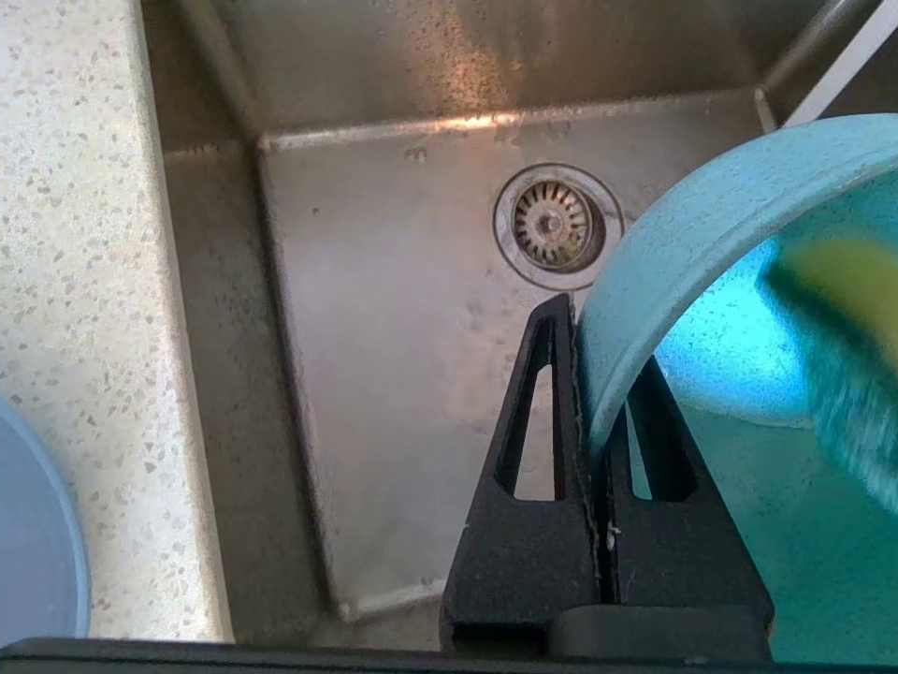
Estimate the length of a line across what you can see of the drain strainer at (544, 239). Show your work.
Real size ≈ 10.0 cm
Edge pixels: (522, 275), (587, 173)
Size in the image = sqrt((587 - 522)^2 + (275 - 173)^2) = 121 px
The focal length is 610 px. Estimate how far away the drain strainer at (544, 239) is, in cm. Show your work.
Distance from the camera = focal length * real size / size in the image = 610 * 10.0 / 121 = 50.4 cm
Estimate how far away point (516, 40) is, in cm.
40.0
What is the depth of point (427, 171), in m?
0.470
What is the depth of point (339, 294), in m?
0.457
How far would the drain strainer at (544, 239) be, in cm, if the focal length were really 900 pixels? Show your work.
Distance from the camera = focal length * real size / size in the image = 900 * 10.0 / 121 = 74.4 cm
